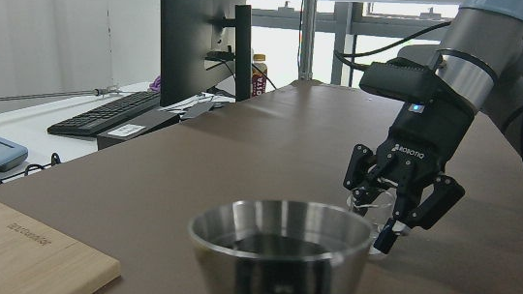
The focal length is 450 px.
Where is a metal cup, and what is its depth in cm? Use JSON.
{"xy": [281, 263], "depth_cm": 9.8}
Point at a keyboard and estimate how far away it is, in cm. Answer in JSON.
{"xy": [108, 115], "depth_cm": 125.6}
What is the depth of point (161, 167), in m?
0.732
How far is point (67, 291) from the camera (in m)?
0.412
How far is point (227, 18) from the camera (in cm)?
116.3
